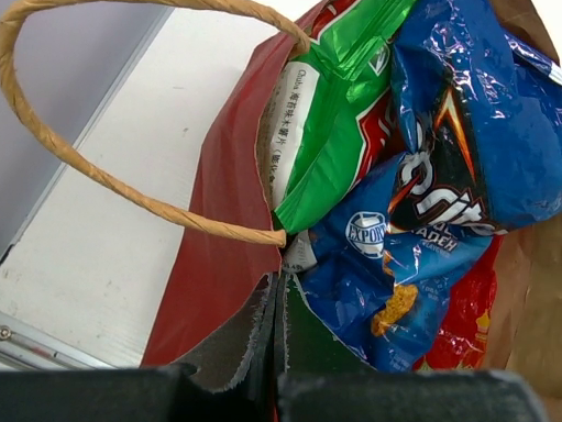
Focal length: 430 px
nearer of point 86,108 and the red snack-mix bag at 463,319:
the red snack-mix bag at 463,319
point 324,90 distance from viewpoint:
0.185m
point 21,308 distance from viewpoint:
0.396m
